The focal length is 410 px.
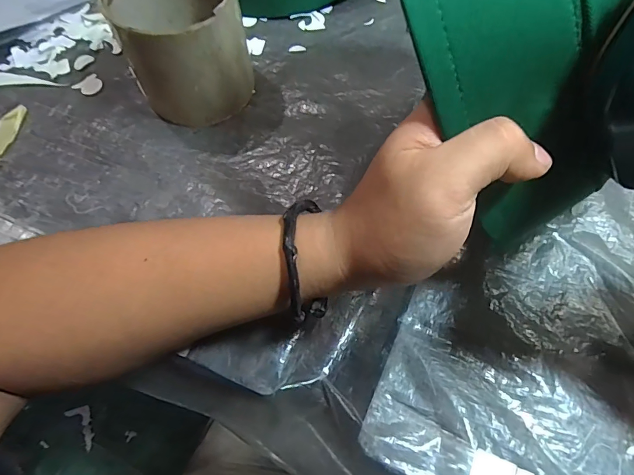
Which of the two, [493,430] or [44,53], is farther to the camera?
[44,53]

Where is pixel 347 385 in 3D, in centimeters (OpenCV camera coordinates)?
(2.0, 8.9, 24.8)

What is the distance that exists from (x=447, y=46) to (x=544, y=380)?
19.9cm

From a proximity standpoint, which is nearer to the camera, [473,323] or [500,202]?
[500,202]

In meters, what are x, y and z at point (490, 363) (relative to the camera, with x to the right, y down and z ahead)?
(0.106, 0.076, 0.240)

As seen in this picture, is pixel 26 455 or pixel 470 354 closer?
pixel 470 354

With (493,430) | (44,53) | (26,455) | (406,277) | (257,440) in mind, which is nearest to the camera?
(406,277)

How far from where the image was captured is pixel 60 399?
1062 mm

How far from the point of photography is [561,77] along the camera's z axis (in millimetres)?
144

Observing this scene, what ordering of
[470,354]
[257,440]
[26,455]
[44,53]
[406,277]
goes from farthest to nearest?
[26,455] > [44,53] > [257,440] > [470,354] > [406,277]

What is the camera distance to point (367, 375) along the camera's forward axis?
24.7cm

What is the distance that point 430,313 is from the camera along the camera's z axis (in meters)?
0.25

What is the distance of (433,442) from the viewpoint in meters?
0.22

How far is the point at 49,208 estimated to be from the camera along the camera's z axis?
31.4 centimetres

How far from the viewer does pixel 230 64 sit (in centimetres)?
30.6

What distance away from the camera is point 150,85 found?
1.012 feet

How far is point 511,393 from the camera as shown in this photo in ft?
0.76

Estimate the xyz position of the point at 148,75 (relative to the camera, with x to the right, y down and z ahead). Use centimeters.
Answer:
(-11.6, -11.4, 29.9)

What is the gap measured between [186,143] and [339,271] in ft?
0.67

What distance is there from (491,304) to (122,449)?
106.0 cm

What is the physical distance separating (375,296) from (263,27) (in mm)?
282

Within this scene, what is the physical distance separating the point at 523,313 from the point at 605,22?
17.3cm
